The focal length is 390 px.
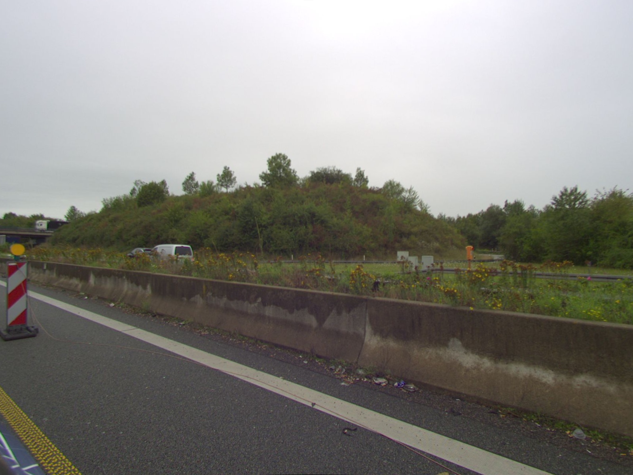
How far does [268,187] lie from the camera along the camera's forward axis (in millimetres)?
78773

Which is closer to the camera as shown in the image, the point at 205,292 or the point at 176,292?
the point at 205,292

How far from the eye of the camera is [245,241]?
57.5m

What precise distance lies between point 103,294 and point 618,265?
35.5 m

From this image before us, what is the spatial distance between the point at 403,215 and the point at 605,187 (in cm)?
3615

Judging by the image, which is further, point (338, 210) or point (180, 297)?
point (338, 210)

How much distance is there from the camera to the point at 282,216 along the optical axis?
195 ft

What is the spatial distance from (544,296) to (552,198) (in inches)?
1551

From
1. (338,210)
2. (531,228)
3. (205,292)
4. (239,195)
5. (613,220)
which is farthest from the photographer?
(239,195)

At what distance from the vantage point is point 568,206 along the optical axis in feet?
123

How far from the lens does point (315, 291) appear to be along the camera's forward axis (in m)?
6.67

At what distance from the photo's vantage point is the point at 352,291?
566 centimetres

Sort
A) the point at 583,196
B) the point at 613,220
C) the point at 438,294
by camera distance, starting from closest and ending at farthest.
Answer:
the point at 438,294 → the point at 613,220 → the point at 583,196

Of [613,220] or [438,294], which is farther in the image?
[613,220]

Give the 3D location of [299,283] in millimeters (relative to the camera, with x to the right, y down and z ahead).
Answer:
(-272, 717, 6348)

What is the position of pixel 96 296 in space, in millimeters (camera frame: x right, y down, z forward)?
(-5918, 1531, 10538)

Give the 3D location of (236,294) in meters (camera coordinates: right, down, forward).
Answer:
(-1.31, 0.90, 6.43)

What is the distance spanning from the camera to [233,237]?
57809 millimetres

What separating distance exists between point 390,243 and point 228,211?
26673mm

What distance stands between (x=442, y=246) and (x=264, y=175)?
3566cm

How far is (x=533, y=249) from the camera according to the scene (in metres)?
43.2

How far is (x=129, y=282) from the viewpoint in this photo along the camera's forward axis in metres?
9.39

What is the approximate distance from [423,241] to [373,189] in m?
17.3
